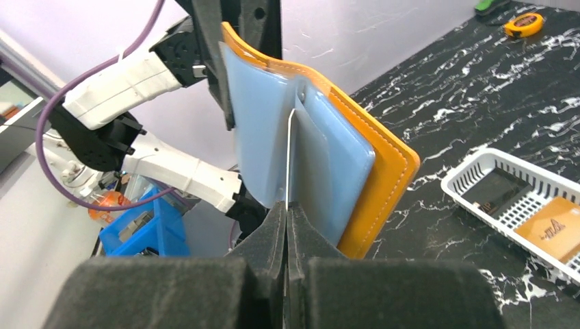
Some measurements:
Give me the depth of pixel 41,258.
about 80.7 inches
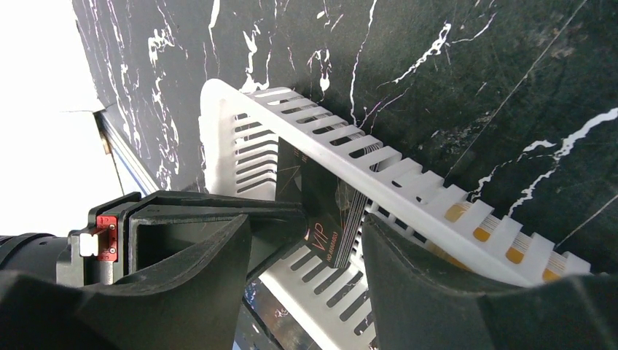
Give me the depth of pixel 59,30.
about 17.1 inches
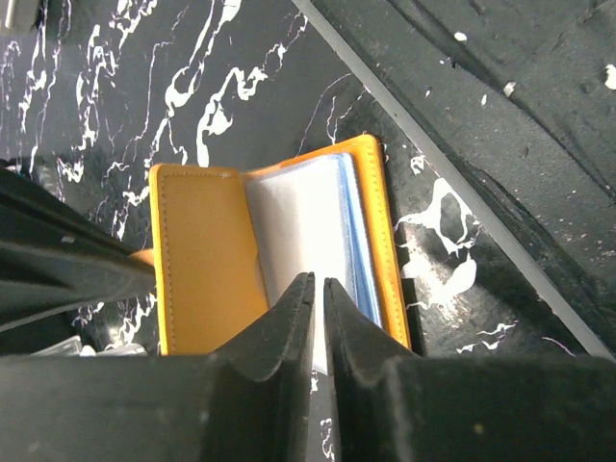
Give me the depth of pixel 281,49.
about 7.9 inches
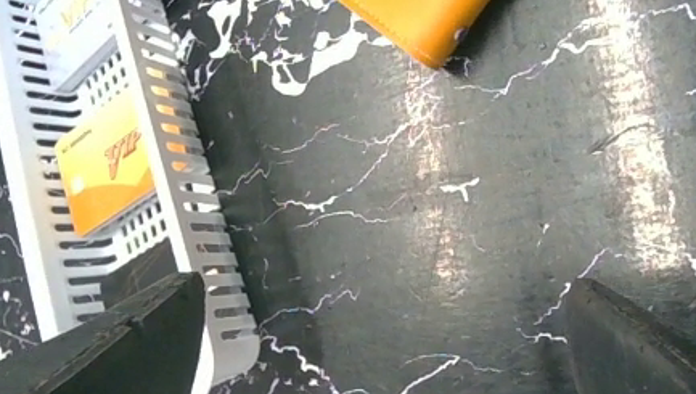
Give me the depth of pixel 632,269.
about 8.6 inches
